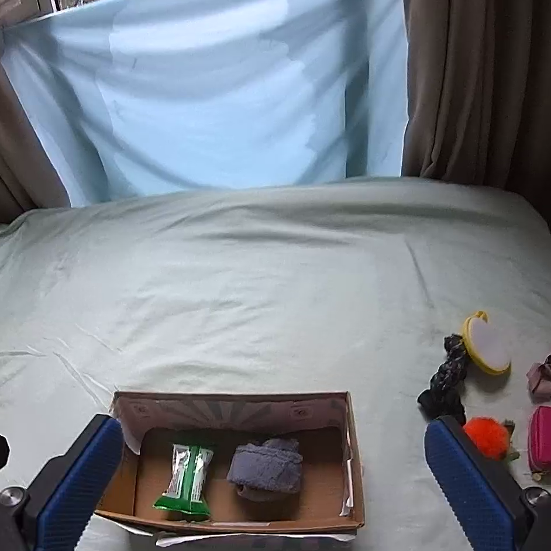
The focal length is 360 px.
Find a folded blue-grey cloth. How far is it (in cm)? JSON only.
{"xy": [267, 468], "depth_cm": 39.8}
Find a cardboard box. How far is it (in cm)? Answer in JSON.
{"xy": [356, 479], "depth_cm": 35.5}
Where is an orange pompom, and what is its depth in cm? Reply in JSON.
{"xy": [487, 435], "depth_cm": 39.1}
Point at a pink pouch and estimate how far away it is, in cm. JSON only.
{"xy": [549, 438], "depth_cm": 38.0}
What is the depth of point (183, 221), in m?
0.815
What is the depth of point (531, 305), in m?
0.569
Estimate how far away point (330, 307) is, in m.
0.631
